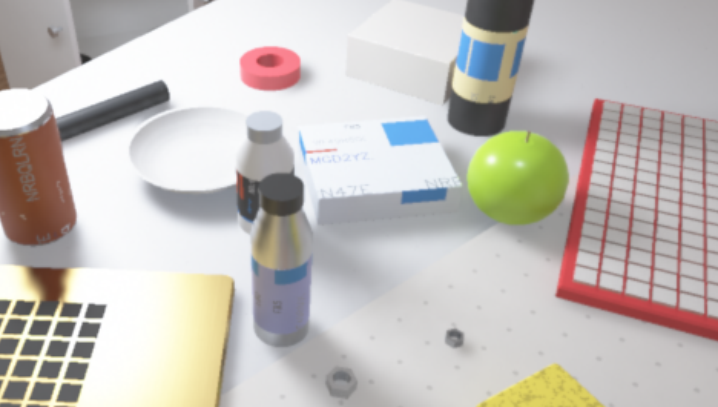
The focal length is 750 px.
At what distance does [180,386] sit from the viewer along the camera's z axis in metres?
0.507

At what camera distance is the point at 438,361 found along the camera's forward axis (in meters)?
0.560

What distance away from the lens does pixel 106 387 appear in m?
0.500

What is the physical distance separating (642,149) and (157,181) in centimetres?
46.1

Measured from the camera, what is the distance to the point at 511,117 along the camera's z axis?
824mm

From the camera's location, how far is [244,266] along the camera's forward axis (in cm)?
62.1

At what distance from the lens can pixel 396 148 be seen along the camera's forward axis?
28.10 inches

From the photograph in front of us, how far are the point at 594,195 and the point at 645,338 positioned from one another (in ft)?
0.492

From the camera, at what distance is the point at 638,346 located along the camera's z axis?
58.8 centimetres

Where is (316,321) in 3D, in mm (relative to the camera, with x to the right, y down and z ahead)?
(-33, 92, 581)

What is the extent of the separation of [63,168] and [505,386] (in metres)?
0.388

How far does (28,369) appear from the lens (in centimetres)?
50.5

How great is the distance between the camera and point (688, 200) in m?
0.702

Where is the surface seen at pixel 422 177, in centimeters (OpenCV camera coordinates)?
(5.5, -2.3, 68.1)

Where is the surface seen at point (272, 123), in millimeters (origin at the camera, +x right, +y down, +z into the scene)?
(-70, -64, 599)
